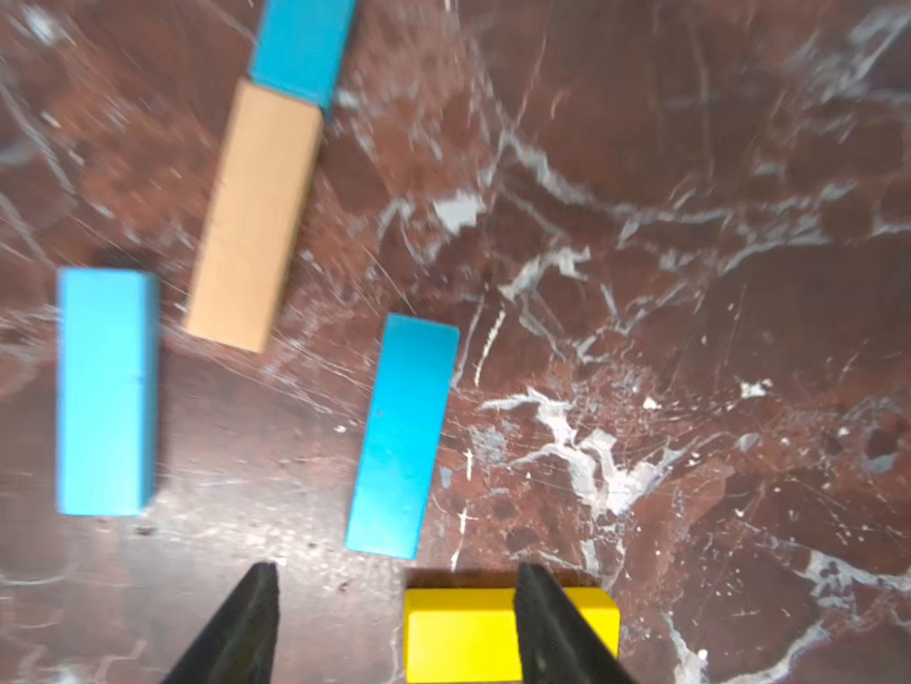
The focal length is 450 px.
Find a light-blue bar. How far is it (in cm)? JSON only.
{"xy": [104, 393], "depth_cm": 17.0}
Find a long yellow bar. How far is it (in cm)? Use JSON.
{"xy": [461, 636], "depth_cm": 18.8}
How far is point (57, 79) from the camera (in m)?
0.174
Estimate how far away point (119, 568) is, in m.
0.188
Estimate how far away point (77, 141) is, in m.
0.177
